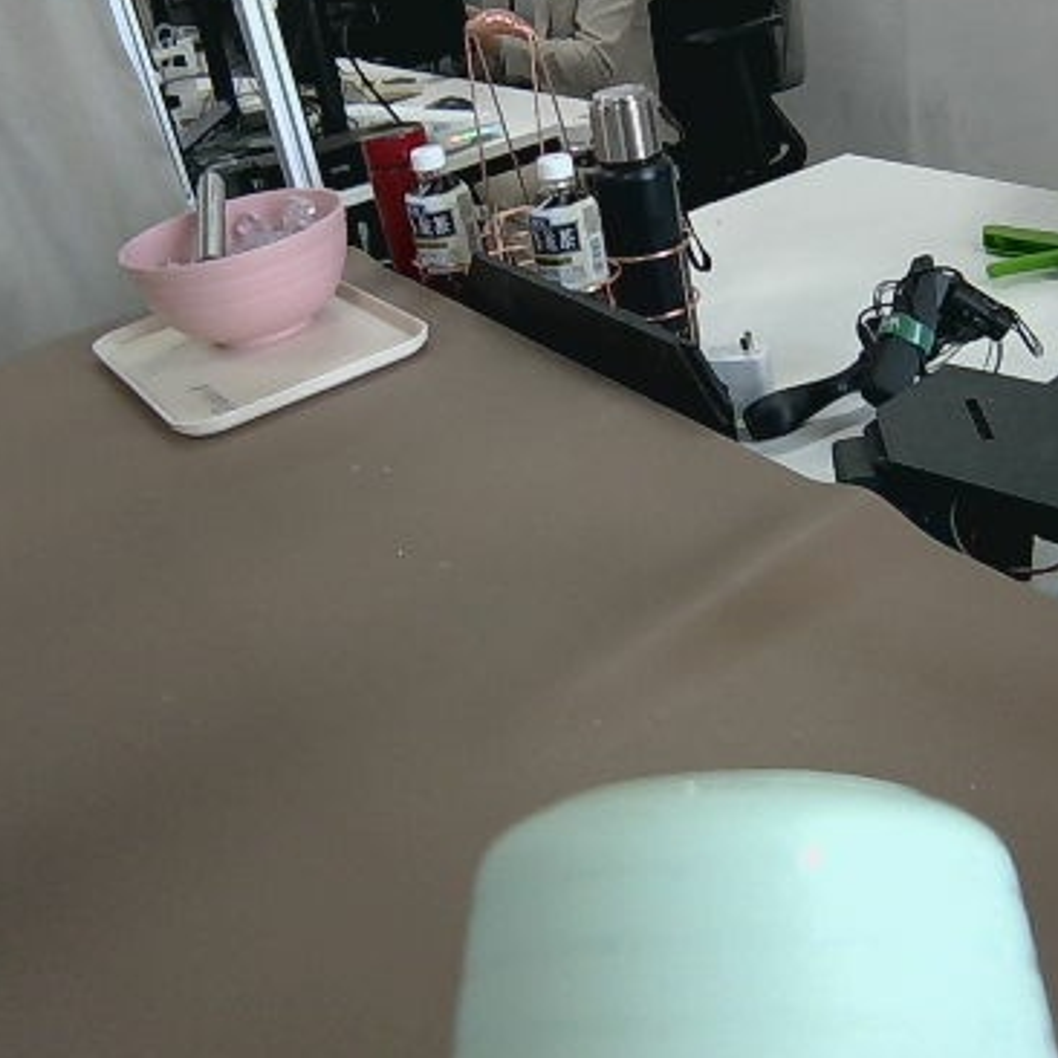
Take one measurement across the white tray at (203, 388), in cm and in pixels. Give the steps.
Real size ~ 26.2 cm
Opposite edges: (128, 384), (425, 335)
Size in pixels = sqrt((425 - 128)**2 + (384 - 335)**2) = 301 px
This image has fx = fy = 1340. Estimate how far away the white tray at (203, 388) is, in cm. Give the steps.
Depth = focal length * real size / size in pixels = 1340 * 26.2 / 301 = 116.6 cm
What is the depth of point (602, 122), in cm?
114.9
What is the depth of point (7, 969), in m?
0.547
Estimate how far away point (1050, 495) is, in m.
0.686
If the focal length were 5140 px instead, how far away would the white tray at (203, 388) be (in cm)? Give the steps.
Depth = focal length * real size / size in pixels = 5140 * 26.2 / 301 = 447.4 cm
